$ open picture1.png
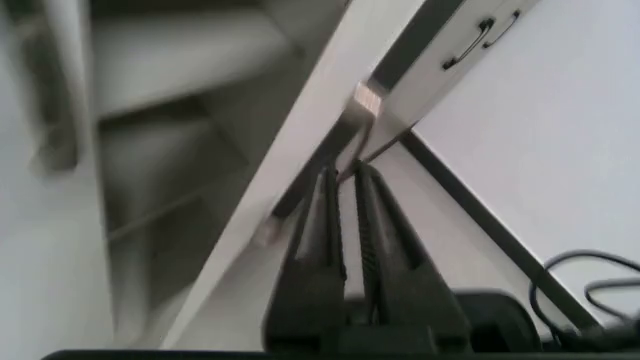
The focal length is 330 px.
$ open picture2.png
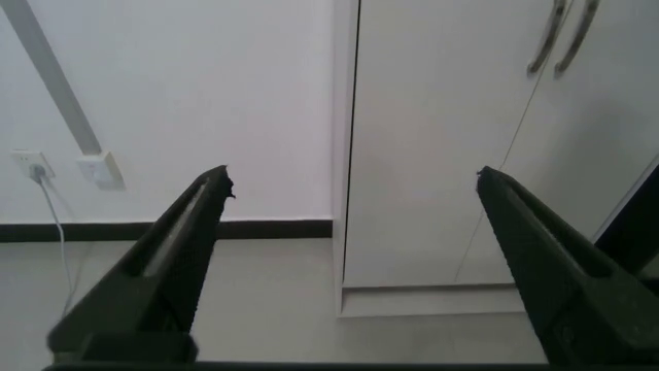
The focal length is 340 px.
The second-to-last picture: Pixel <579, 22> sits 66.6 centimeters from the camera.
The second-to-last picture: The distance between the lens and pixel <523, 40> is 73.7 centimeters.
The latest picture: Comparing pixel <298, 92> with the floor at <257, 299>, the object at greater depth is the floor at <257, 299>.
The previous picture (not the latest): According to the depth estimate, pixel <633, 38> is 62.7 centimeters from the camera.
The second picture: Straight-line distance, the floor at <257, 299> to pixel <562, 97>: 64.8 centimeters.
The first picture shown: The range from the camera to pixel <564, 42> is 69.2 centimeters.
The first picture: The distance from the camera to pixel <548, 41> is 70.9 centimeters.
